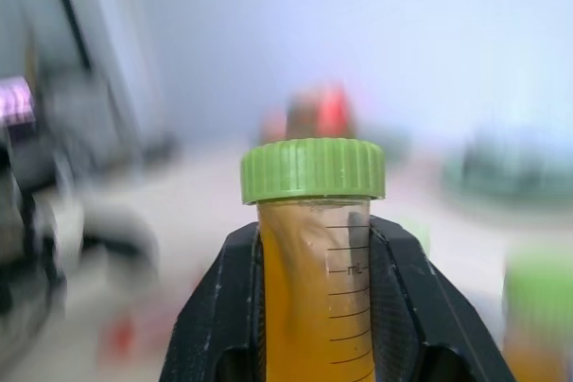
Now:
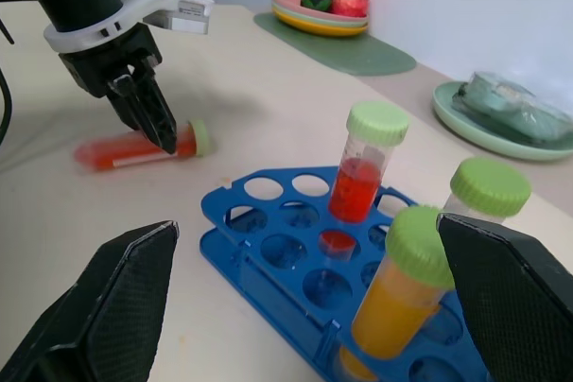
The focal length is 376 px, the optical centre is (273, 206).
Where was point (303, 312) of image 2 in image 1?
out of view
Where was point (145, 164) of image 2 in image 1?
hidden
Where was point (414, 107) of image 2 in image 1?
[427, 192]
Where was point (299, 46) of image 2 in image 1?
hidden
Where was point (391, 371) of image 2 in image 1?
out of view
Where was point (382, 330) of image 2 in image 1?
out of view
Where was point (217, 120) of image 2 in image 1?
hidden
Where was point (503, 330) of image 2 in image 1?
on the gripper
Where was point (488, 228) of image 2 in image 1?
on the gripper
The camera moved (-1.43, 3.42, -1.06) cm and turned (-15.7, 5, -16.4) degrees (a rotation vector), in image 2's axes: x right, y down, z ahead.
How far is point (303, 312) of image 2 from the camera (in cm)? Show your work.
Match in image 1: out of view, so can't triangulate
Estimated depth ≈ 20.2 cm
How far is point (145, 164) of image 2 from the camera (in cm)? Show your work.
Match in image 1: hidden, so can't triangulate
Estimated depth ≈ 33.4 cm
